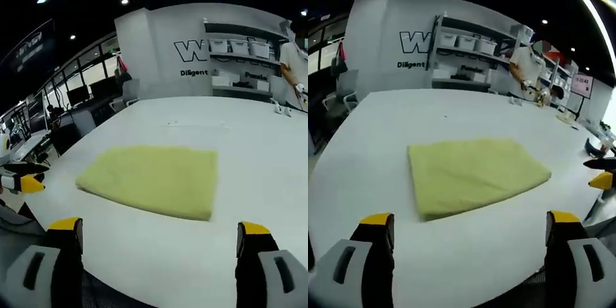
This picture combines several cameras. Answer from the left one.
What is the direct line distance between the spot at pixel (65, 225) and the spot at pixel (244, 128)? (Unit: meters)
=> 0.599 meters.
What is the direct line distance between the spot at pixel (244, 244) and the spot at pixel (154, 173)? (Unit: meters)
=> 0.290 meters.
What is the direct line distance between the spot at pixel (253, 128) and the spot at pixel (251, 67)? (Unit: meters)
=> 2.441 meters.
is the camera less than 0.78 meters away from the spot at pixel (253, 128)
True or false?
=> True.
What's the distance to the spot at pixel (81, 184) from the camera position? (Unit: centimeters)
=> 35.6 centimeters.
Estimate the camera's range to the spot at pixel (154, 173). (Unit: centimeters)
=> 34.2 centimeters.
